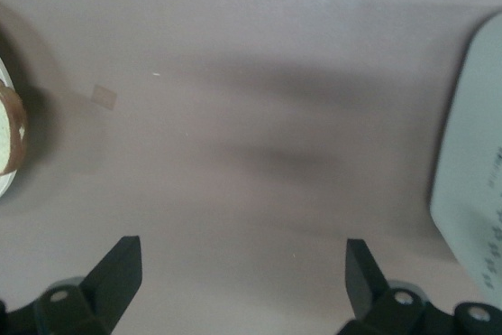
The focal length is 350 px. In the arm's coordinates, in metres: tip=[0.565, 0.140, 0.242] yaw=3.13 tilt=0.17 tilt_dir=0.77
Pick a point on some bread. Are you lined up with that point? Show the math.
Bread: at (2, 113)
Going straight down, the gripper lands at: (284, 122)
Offset right in the picture ≈ -0.294 m
Offset up in the picture ≈ 0.019 m
Picture right, in the arm's axes = (cos(yaw), sin(yaw)) = (cos(3.13), sin(3.13)) = (-1.000, 0.012)
Picture up, in the arm's axes = (-sin(yaw), cos(yaw)) = (-0.012, -1.000)
Move = offset right · picture right + offset up · picture up = -0.294 · (-1.000, 0.012) + 0.019 · (-0.012, -1.000) = (0.294, -0.023) m
Goal = tip + move = (0.565, 0.140) + (0.294, -0.023) = (0.859, 0.117) m
Distance to move = √(0.294² + (-0.023)²) = 0.295 m
Lined up (within 0.02 m)? 0.295 ≥ 0.02, so no
